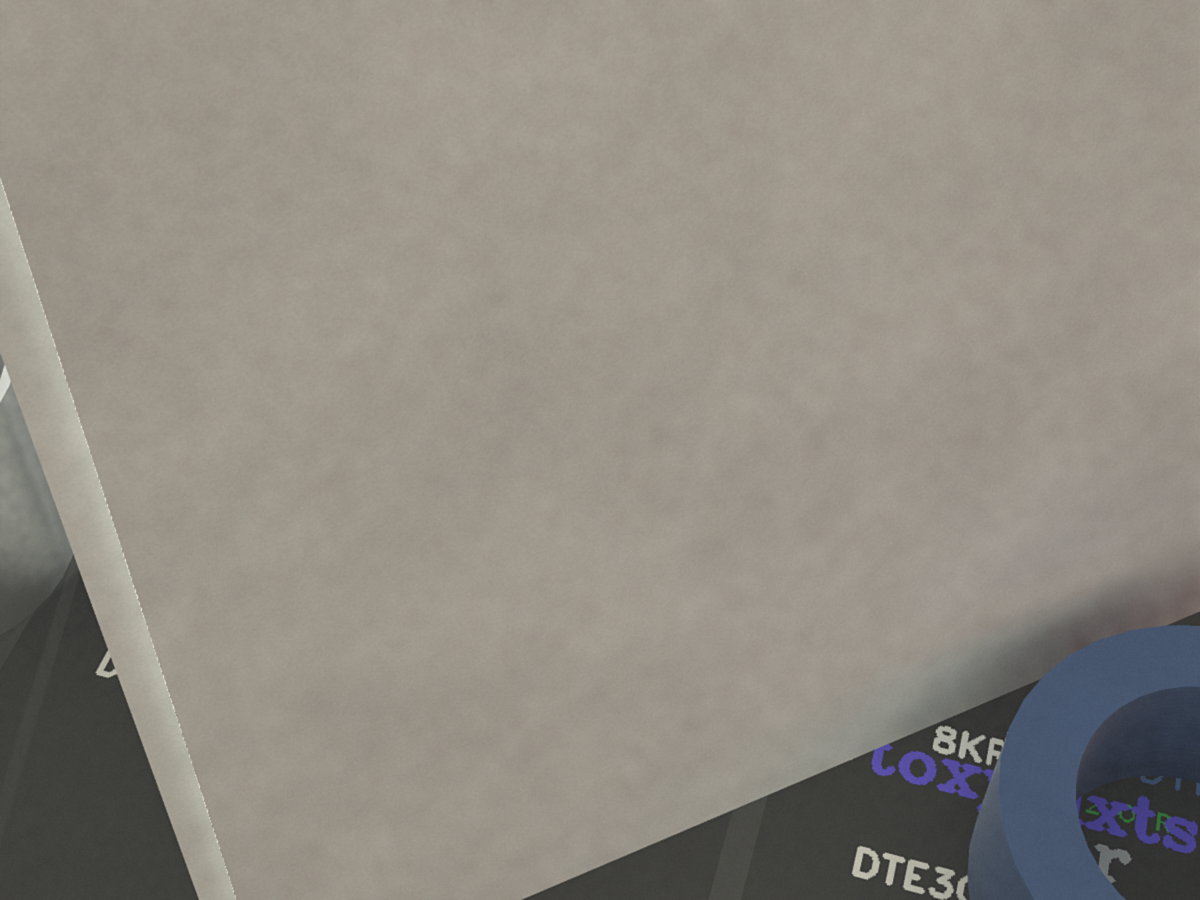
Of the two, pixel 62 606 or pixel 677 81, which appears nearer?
pixel 677 81

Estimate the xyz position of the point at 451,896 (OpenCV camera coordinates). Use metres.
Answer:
(-0.039, 0.116, 0.474)

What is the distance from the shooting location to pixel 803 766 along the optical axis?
51.1 cm

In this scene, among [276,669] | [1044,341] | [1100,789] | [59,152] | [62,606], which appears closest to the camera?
[59,152]

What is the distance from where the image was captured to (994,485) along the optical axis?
1.446 ft

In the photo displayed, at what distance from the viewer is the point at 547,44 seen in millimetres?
277

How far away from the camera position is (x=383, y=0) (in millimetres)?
258

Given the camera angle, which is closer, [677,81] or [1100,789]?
[677,81]

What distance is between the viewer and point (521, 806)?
454mm

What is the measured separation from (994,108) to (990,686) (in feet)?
0.78

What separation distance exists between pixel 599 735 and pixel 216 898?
98 mm

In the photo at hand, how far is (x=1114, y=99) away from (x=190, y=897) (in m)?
0.32

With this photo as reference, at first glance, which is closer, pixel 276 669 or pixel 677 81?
pixel 677 81

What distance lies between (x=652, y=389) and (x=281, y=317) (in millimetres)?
85

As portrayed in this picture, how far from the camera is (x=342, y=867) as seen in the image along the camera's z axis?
0.44m

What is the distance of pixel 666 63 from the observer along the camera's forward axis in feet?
0.95

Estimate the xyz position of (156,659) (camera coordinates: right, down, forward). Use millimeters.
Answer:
(-86, 40, 352)

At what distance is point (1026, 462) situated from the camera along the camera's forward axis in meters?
0.44

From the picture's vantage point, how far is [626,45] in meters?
0.28

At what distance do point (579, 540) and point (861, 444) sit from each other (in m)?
0.07

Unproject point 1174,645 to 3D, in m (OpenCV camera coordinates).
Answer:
(0.155, 0.053, 0.491)

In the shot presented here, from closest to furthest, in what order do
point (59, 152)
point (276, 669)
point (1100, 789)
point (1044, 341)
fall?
1. point (59, 152)
2. point (276, 669)
3. point (1044, 341)
4. point (1100, 789)

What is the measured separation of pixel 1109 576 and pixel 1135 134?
0.18 meters
